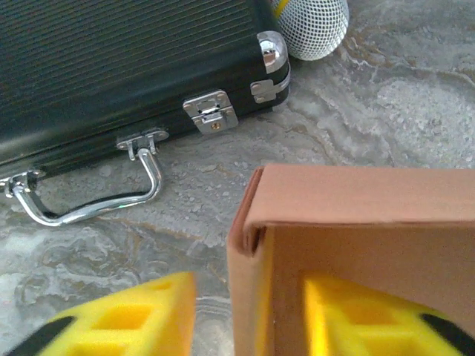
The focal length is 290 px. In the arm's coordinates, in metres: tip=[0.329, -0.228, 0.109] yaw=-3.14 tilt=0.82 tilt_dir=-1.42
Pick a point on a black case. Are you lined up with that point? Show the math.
Black case: at (112, 60)
Going straight down, the gripper lands at: (269, 288)
Gap right in the image ≈ -0.083 m
Gap up in the image ≈ 0.125 m
Image right, in the arm's axes = (cos(yaw), sin(yaw)) = (cos(-3.14), sin(-3.14)) = (-1.000, -0.002)
Image up, in the arm's axes = (-sin(yaw), cos(yaw)) = (0.002, -1.000)
Move = gap right × image right + gap up × image up = -0.083 × (-1.000, -0.002) + 0.125 × (0.002, -1.000) = (0.083, -0.125) m
Target = tip + move = (0.329, -0.228) + (0.083, -0.125) = (0.412, -0.353) m
Distance to move = √(0.083² + (-0.125)²) = 0.150 m
Lined up (within 0.02 m)? 0.150 ≥ 0.02, so no
